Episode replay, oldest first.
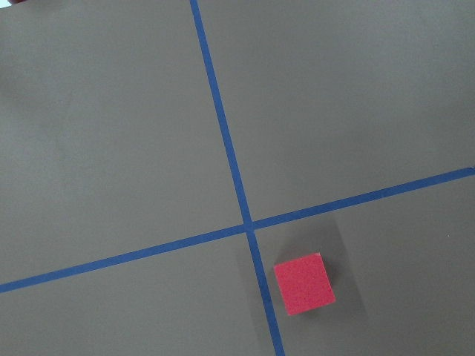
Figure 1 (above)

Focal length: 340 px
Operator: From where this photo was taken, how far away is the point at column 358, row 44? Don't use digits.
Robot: forty-four centimetres
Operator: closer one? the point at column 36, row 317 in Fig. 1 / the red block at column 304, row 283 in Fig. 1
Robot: the red block at column 304, row 283 in Fig. 1
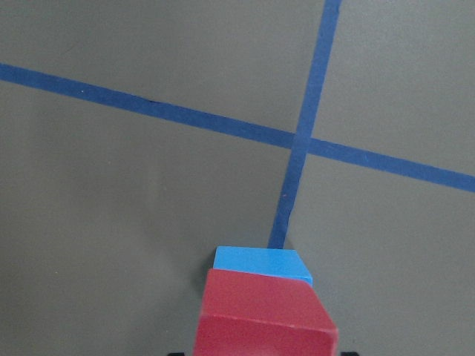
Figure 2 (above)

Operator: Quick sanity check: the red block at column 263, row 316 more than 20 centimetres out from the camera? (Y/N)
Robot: N
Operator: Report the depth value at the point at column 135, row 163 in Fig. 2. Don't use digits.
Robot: twenty-one centimetres
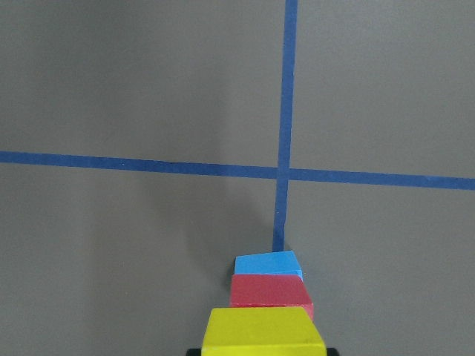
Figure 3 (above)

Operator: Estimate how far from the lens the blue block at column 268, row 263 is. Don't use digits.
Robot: twenty-eight centimetres
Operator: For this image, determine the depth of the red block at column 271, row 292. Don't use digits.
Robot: twenty-two centimetres
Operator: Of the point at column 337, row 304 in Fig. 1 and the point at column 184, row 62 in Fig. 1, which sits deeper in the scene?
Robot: the point at column 184, row 62 in Fig. 1
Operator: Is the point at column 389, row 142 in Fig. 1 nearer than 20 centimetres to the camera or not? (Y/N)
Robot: N
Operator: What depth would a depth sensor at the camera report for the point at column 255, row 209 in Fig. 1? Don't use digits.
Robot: forty-one centimetres
